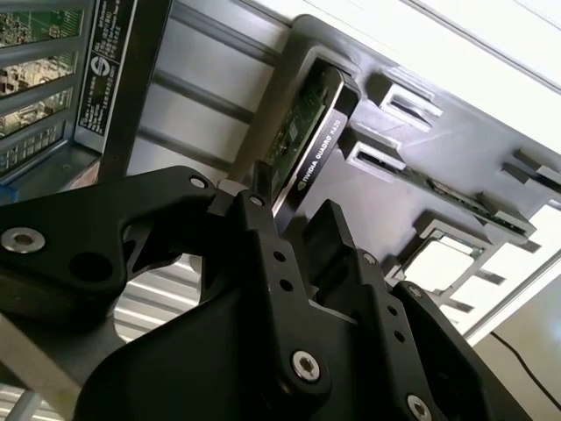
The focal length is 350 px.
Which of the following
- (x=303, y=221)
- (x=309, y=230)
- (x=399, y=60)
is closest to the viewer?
(x=309, y=230)

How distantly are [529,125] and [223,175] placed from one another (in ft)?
0.68

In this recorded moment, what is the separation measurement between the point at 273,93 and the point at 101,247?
168 millimetres

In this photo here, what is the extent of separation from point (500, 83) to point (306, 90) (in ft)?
0.43

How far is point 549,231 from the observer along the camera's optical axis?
272 millimetres

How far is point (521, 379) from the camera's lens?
1965mm

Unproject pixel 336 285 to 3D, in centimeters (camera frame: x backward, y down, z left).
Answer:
(-11.8, 2.6, -1.9)

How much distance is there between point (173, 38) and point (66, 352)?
7.46 inches

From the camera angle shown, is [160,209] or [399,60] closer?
[160,209]

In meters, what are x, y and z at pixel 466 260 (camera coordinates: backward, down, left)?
(-0.259, 0.038, -0.141)

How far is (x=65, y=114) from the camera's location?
0.19m

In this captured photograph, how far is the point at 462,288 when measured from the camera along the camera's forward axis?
0.993ft

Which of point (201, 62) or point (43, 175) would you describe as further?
point (201, 62)

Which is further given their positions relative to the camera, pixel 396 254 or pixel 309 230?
pixel 396 254

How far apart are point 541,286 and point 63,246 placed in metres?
0.37

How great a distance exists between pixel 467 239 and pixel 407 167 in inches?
2.99

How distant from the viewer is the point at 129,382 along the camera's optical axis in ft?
0.17

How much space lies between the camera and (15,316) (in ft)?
0.20

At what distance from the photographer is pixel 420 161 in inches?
9.21

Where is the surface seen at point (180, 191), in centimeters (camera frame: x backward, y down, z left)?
(-10.1, -0.5, 2.9)

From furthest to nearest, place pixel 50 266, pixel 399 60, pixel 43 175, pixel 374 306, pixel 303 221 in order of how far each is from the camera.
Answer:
pixel 303 221, pixel 399 60, pixel 43 175, pixel 374 306, pixel 50 266

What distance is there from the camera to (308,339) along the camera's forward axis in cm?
6.7

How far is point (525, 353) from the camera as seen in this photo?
191.5 centimetres
